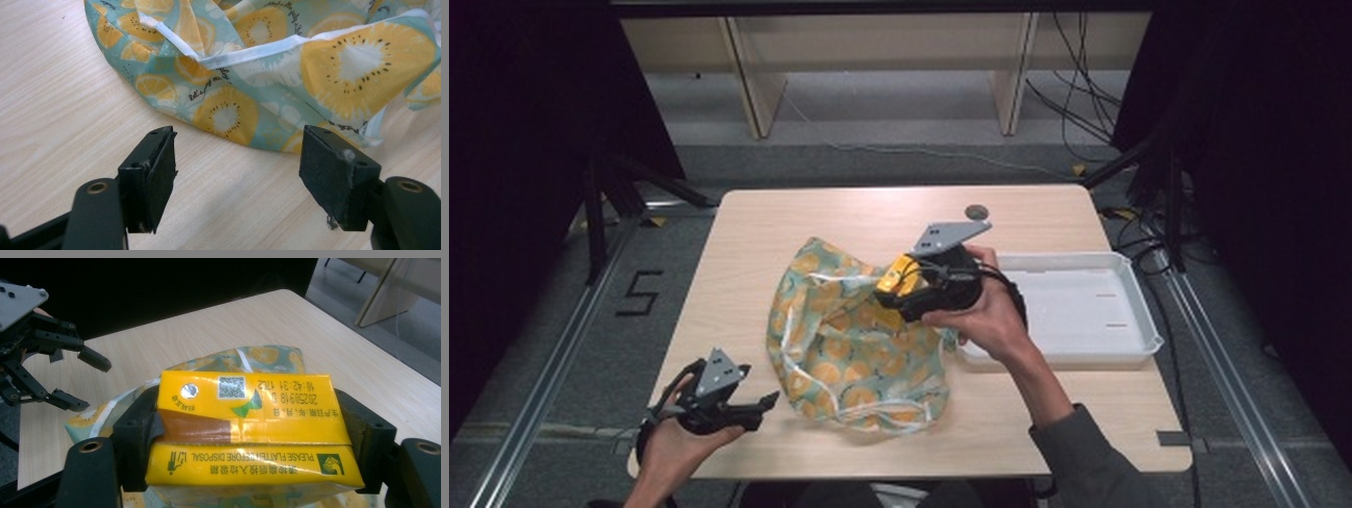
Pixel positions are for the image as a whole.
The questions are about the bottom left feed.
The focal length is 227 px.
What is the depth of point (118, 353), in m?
0.40
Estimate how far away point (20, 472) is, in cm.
26.4
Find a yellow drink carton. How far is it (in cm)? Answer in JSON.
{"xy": [250, 430], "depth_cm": 7.4}
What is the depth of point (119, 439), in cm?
6.7
